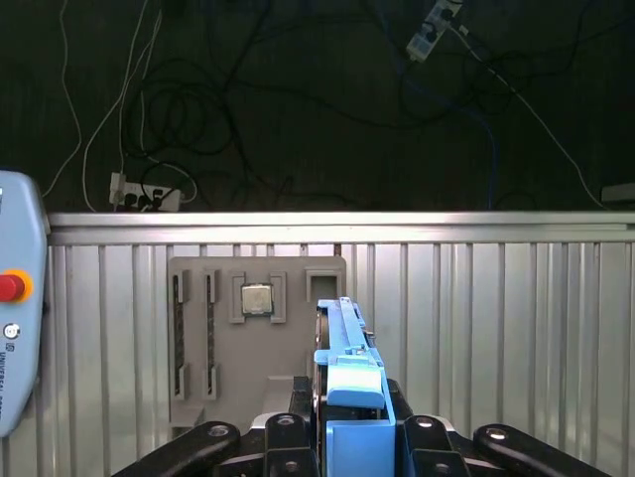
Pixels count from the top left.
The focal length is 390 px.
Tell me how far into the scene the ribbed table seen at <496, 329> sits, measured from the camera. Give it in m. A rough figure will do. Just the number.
0.48
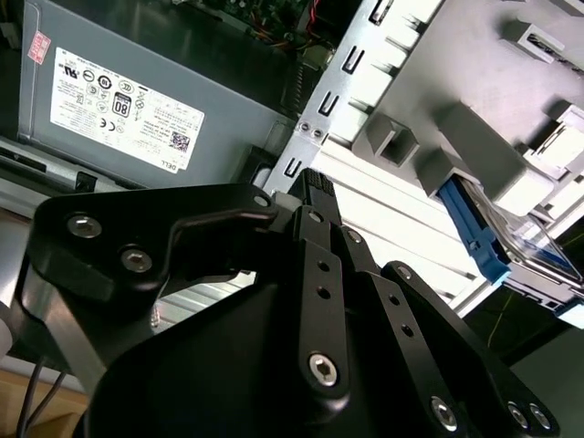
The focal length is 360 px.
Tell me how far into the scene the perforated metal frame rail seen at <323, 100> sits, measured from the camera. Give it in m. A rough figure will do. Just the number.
0.17
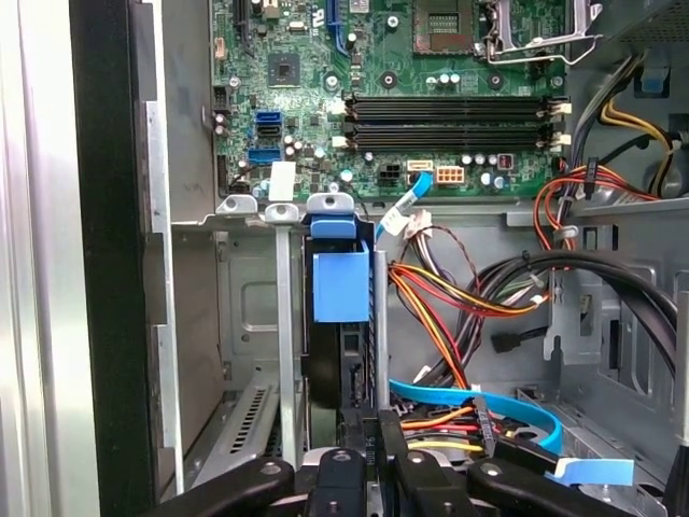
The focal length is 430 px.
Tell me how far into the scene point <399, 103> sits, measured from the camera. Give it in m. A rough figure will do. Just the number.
0.29
